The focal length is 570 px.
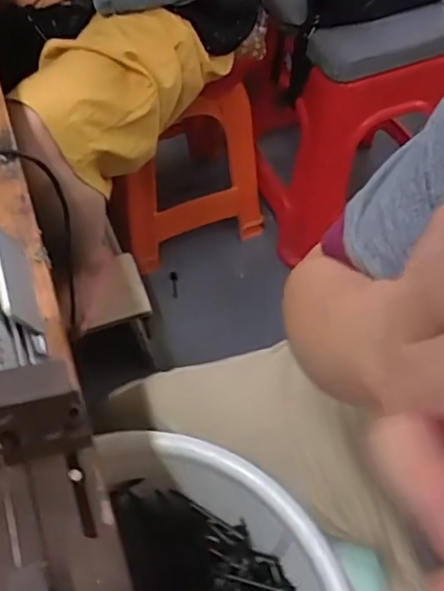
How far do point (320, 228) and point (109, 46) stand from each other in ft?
2.013

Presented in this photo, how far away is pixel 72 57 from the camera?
0.743m

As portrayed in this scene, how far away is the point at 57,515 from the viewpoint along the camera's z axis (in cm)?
31.3

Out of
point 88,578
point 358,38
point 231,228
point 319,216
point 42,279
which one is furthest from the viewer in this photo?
point 231,228

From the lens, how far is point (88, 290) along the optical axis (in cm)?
103.2

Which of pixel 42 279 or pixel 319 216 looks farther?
pixel 319 216

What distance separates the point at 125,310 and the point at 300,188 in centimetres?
42.7

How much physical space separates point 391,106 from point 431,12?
18.4 centimetres

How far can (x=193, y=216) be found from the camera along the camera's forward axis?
1280 millimetres

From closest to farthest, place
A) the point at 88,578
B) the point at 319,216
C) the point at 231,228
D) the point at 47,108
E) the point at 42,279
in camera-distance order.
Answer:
the point at 88,578
the point at 42,279
the point at 47,108
the point at 319,216
the point at 231,228

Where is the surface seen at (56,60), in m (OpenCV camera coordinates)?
(-0.220, -0.312, 0.738)

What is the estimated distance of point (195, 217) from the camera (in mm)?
1287

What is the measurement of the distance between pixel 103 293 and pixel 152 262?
0.959 feet

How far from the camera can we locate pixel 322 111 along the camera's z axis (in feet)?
3.408

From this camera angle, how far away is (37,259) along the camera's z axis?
0.442 m

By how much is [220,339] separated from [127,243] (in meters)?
0.299

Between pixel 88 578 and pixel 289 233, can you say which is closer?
pixel 88 578

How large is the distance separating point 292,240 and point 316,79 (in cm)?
35.8

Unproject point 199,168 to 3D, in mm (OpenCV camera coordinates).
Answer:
(-60, -338, 1509)

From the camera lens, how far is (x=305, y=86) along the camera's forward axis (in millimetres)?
1007

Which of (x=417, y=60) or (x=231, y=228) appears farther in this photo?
(x=231, y=228)

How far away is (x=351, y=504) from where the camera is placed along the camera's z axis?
0.519 metres

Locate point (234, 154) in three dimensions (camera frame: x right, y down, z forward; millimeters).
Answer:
(28, -301, 1210)
